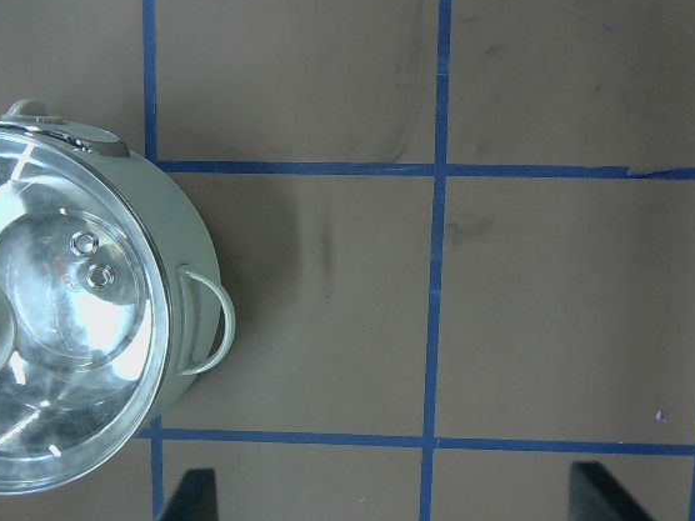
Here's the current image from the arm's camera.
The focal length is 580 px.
Range to the lid located at (55, 326)? In millimetres, please. Just the number.
Answer:
449
Estimate the camera's range to the spot at (409, 420). In millimetres, please. Just the number.
Answer:
509
Which is farther out, the spot at (365, 381) or the spot at (49, 166)?
Answer:
spot at (365, 381)
Report the depth value at the spot at (480, 407). In millimetres, please. Just the number.
Answer:
505
